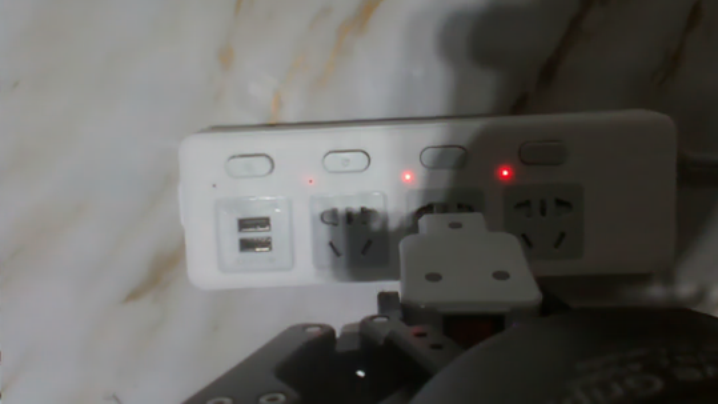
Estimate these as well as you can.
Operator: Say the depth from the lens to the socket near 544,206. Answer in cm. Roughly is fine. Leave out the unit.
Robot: 26
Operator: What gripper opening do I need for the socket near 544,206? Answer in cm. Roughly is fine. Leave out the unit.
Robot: 3
